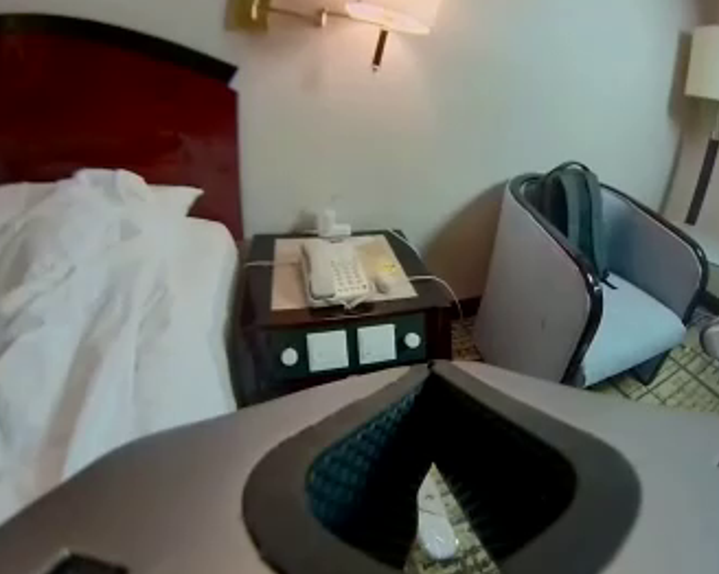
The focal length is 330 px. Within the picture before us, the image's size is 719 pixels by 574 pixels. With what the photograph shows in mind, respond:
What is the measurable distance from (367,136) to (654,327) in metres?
1.204

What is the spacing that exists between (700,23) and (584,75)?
113.9 centimetres

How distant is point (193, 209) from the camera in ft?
3.275

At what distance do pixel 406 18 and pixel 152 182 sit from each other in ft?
2.845

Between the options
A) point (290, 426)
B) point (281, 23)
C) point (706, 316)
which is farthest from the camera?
point (706, 316)

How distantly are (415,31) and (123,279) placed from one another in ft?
3.104

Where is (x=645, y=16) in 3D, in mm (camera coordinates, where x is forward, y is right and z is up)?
(826, 1307, 1193)

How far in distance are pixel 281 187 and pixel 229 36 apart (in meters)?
0.481

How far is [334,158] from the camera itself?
1.015 metres

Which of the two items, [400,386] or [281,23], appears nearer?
[400,386]

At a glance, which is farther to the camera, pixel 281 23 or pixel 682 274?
pixel 682 274

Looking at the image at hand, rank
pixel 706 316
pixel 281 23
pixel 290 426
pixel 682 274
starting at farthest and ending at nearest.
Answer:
pixel 706 316 > pixel 682 274 > pixel 281 23 > pixel 290 426

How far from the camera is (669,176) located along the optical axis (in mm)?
1432

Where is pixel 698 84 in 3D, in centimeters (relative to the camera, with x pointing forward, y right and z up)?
(90.3, 167.8, 91.3)

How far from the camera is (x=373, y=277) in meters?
0.889

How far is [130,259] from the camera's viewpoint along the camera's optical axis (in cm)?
58.7

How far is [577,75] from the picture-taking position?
0.969 metres

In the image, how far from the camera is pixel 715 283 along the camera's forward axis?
1.425 metres

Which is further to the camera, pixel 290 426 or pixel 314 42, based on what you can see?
pixel 314 42

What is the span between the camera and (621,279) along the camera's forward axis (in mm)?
1151

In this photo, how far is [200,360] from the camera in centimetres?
54.8

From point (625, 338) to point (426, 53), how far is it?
1.146 meters

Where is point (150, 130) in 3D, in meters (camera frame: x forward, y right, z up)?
(0.836, -0.623, 0.407)
